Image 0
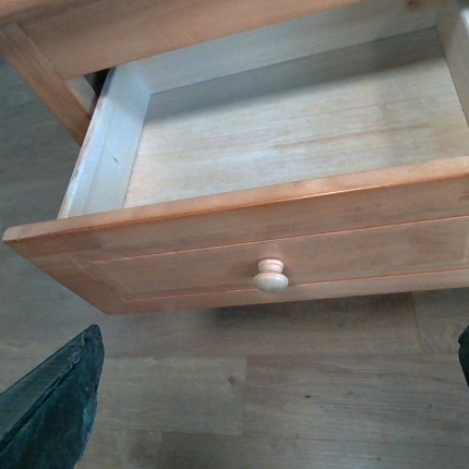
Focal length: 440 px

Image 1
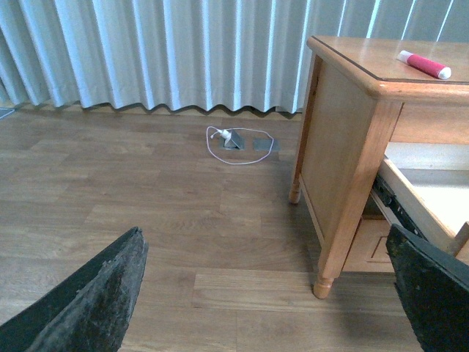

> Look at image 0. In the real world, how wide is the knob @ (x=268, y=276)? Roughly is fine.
Approximately 2 cm
